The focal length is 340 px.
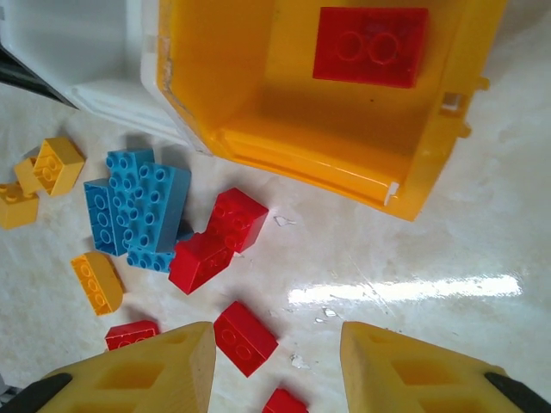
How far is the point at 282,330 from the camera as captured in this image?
10.28 inches

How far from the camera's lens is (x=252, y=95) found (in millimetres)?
199

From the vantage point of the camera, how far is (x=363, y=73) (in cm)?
15.9

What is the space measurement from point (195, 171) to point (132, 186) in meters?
0.051

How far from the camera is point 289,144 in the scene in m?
0.167

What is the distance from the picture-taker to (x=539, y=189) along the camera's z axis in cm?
16.0

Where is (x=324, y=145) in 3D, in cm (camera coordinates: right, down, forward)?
(2.5, -3.3, 17.4)

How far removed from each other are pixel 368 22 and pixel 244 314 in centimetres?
21.1

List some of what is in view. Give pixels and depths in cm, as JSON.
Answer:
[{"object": "red brick", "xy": [370, 46], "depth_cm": 15.3}, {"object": "orange bin", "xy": [293, 155], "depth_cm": 16.7}]

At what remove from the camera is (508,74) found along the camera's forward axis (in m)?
0.153

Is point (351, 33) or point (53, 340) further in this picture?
point (53, 340)

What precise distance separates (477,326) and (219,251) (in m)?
0.164

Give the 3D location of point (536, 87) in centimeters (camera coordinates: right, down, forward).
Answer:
(11.7, -5.5, 15.0)

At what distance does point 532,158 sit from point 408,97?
2.53 inches

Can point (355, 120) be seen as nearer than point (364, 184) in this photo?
No

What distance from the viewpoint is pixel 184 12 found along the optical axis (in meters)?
0.140

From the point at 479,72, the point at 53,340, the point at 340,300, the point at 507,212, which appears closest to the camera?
the point at 479,72

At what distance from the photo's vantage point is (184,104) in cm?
15.5
